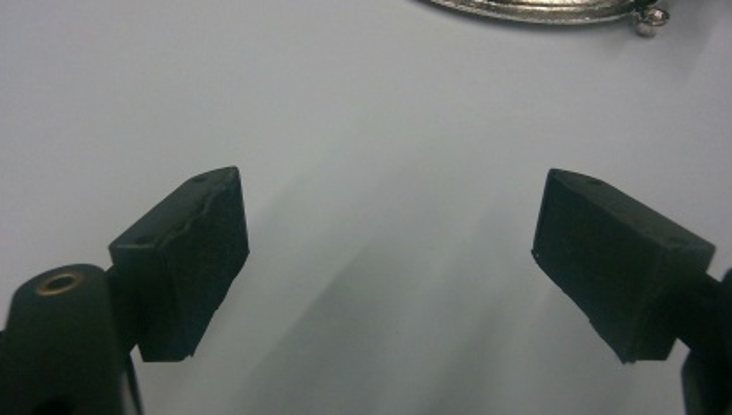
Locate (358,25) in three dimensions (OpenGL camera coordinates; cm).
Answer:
(-0.4, 9.5, -20.0)

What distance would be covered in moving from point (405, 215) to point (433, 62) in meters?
0.085

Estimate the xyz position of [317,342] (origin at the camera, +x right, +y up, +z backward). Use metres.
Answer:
(-0.015, -0.041, -0.115)

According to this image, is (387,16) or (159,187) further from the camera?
(387,16)

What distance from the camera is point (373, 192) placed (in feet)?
0.469

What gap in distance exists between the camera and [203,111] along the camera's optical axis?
0.570 ft

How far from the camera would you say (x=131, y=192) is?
0.152m

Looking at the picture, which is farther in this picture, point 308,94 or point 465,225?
point 308,94

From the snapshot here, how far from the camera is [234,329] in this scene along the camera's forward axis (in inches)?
4.69

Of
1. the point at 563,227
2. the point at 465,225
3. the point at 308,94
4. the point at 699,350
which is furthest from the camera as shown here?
the point at 308,94

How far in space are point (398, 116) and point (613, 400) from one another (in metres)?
0.121

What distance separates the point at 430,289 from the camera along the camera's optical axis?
12.2cm

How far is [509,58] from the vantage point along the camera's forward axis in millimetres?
177

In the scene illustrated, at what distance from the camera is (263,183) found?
149 mm

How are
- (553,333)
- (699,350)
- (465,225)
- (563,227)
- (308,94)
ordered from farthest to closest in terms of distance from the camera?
(308,94) > (465,225) > (553,333) > (563,227) > (699,350)

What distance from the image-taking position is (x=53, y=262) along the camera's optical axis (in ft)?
0.449

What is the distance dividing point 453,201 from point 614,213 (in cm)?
6.7

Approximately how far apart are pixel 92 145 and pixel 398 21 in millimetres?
157

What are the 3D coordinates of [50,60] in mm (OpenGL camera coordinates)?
(-169, 79, -204)

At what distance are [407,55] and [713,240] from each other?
14.0cm

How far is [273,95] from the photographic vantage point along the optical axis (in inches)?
6.91

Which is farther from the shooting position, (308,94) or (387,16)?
(387,16)

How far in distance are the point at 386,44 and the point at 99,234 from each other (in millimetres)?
150
